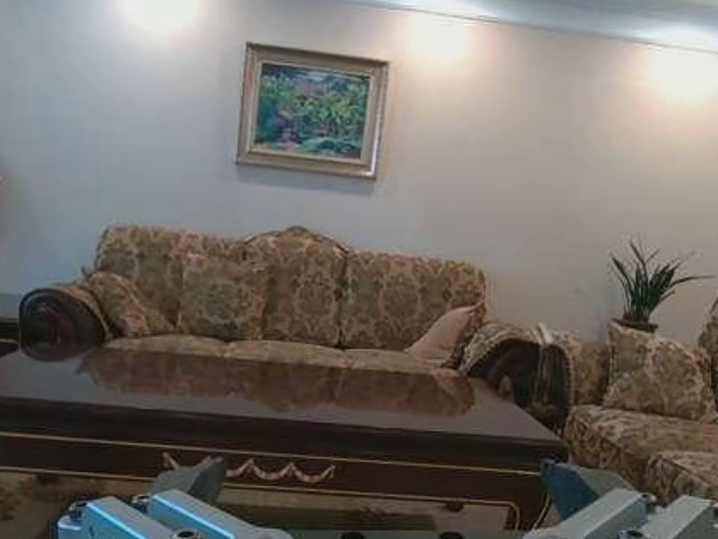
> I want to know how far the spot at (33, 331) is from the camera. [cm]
The camera is 282.8 cm from the spot at (33, 331).
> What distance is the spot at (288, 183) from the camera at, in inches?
149.6 in from the camera.
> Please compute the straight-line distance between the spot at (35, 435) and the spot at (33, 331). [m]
~1.274 m
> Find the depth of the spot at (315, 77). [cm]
Looks like 377.5 cm.
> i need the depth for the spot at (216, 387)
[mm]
The spot at (216, 387) sits about 2022 mm away.
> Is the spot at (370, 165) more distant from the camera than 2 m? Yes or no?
Yes
